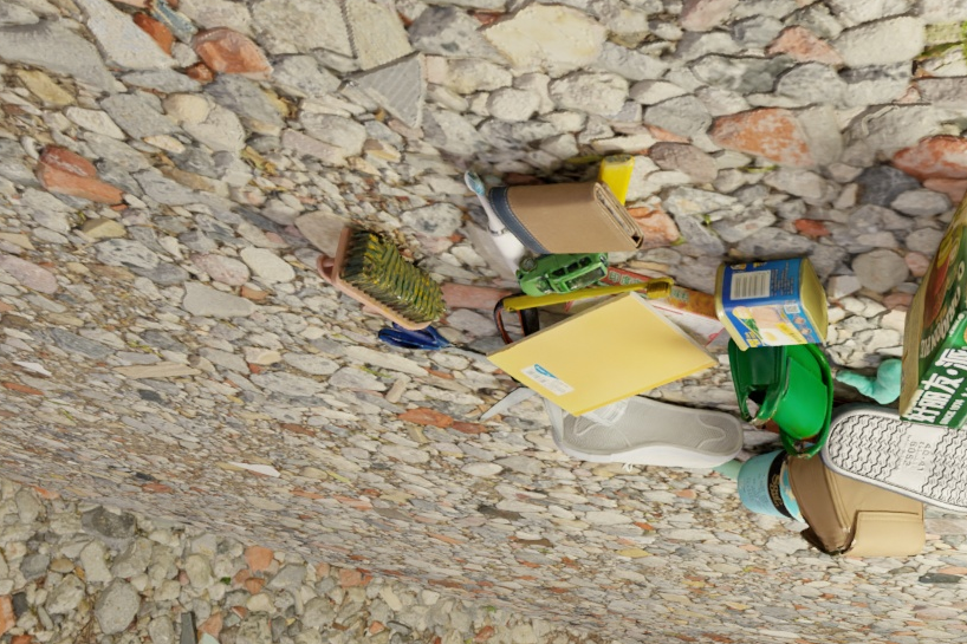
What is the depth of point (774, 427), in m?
1.288
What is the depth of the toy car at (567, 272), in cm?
103.0
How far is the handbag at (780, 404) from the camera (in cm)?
112.0
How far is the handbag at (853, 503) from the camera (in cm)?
133.0
